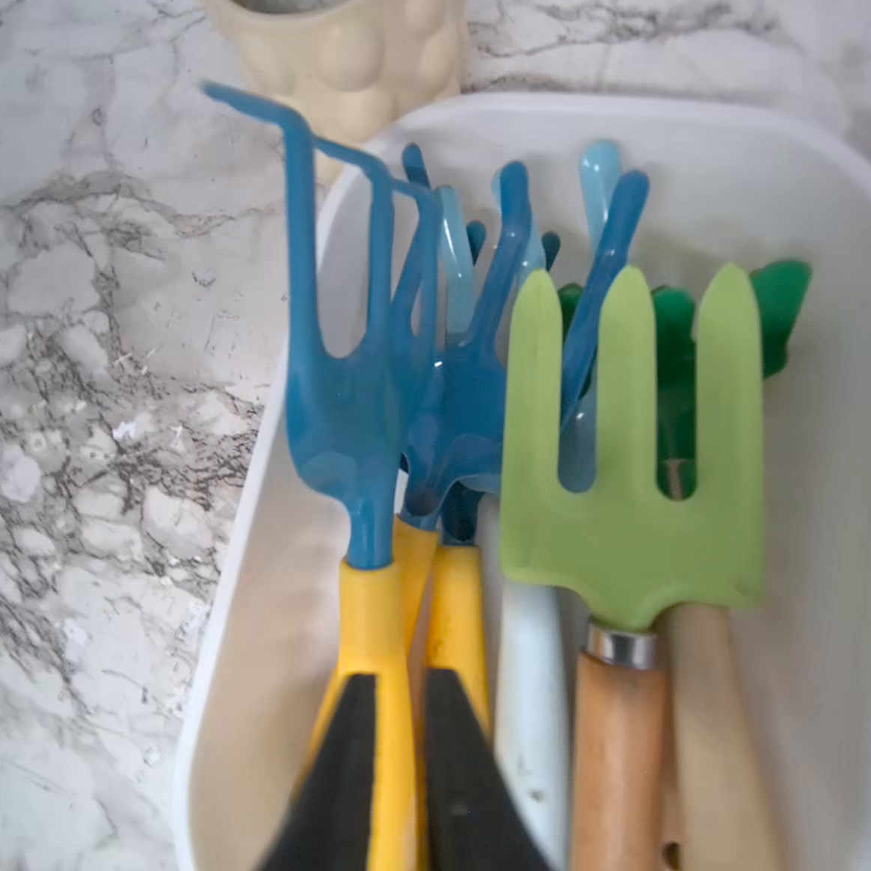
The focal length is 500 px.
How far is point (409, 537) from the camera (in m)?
0.151
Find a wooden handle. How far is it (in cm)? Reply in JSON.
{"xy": [620, 694], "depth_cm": 13.4}
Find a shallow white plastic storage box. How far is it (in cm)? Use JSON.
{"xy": [765, 190], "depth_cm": 15.1}
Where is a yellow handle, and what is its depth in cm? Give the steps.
Position in the image: (455, 611)
Endpoints: (427, 643), (484, 640)
Size in pixels = √((484 - 427)² + (643 - 640)²) = 57 px
True size ≈ 1.8 cm
Depth = focal length · true size / size in pixels = 500 · 1.8 / 57 = 15.8 cm
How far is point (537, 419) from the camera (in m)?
0.150
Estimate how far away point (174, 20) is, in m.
0.286
